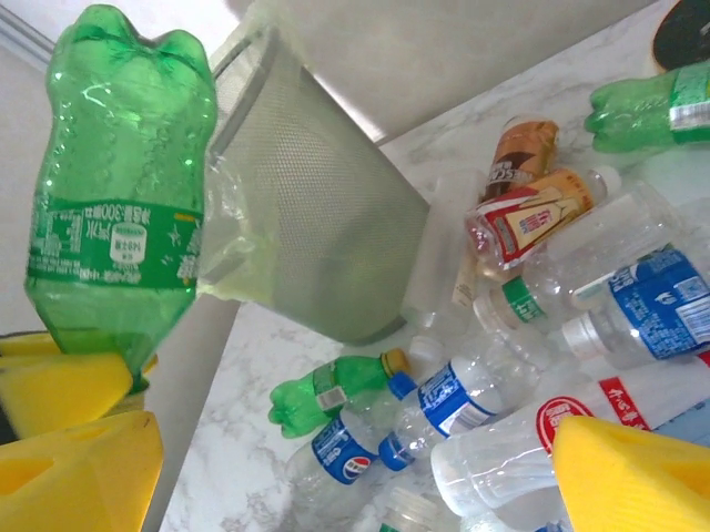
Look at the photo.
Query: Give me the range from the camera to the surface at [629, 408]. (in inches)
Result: Approx. 10.5 inches
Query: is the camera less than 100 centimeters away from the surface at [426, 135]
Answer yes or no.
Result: Yes
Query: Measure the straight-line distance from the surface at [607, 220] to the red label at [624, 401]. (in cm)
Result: Approx. 13.8 centimeters
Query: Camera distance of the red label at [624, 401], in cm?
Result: Approx. 26.9 centimeters
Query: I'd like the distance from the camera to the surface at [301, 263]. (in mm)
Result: Approx. 380 millimeters
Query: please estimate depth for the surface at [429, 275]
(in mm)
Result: Approx. 434 millimeters
